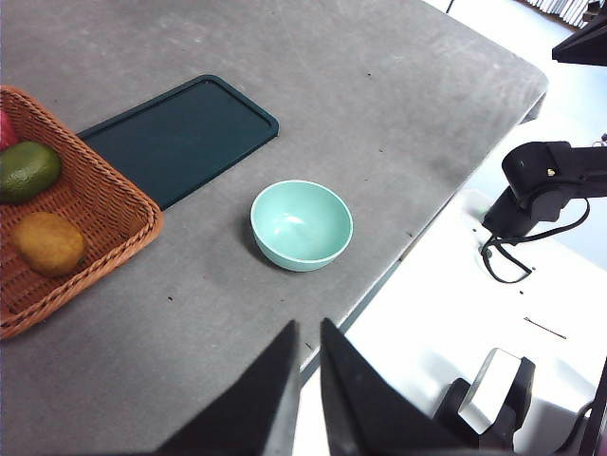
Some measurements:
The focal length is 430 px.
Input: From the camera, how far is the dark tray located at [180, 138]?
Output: 23.8 inches, roughly.
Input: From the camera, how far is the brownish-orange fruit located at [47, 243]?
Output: 16.4 inches, roughly.
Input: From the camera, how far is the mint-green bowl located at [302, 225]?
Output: 22.0 inches, roughly.
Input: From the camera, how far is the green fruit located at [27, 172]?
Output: 18.1 inches, roughly.
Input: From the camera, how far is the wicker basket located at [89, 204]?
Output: 19.7 inches, roughly.
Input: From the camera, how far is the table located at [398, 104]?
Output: 30.0 inches, roughly.
